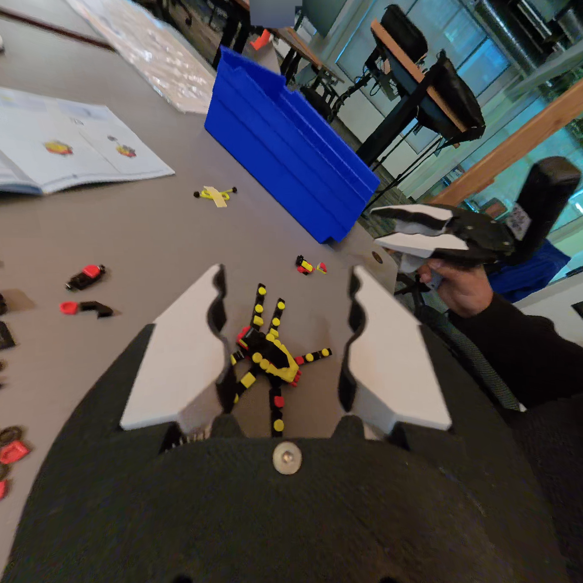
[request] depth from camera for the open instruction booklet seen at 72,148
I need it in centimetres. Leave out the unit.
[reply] 21.7
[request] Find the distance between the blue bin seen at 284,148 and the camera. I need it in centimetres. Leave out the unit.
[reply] 35.2
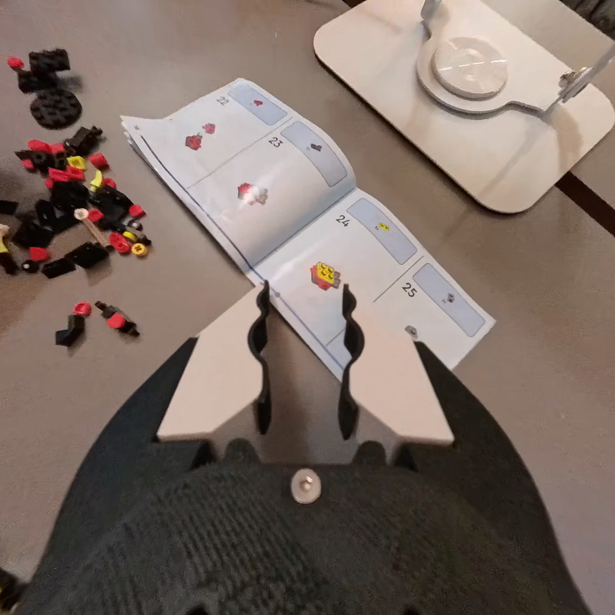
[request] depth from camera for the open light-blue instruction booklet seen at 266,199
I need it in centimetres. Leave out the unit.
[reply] 16.4
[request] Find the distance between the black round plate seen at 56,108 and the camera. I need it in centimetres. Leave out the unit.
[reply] 18.6
